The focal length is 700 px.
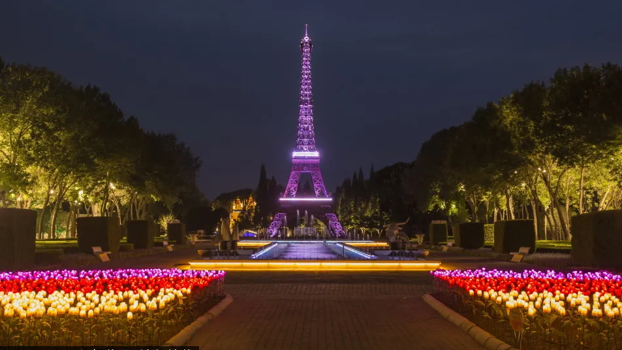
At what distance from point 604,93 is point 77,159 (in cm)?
2806

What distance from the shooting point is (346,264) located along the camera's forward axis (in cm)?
2712

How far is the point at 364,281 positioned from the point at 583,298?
10.5 m

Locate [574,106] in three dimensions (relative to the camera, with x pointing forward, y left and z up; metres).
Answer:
(34.20, -12.85, 3.32)

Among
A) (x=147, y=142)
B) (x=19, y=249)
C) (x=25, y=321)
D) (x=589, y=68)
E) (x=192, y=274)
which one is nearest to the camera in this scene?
(x=25, y=321)

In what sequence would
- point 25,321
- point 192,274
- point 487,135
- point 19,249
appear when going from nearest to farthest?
point 25,321, point 192,274, point 19,249, point 487,135

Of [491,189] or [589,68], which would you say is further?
[491,189]

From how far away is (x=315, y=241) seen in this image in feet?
214

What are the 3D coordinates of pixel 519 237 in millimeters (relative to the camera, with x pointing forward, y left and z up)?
(32191, -9551, -2859)

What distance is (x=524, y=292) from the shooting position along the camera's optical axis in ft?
39.2

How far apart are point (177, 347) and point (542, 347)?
4.96 m

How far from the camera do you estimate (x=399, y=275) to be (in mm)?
23285

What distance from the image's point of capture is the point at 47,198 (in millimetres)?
40918

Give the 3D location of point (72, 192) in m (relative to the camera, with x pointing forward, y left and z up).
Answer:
(50.74, 17.21, -1.25)

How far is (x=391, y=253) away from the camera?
103 ft

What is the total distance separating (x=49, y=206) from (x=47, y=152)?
4029cm

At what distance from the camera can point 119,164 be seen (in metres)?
45.0

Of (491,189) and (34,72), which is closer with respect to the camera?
(34,72)

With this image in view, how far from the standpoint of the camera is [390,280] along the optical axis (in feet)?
70.5

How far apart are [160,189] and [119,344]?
4802 centimetres

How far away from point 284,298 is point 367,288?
10.6 ft

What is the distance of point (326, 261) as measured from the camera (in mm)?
27625

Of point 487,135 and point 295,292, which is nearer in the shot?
point 295,292
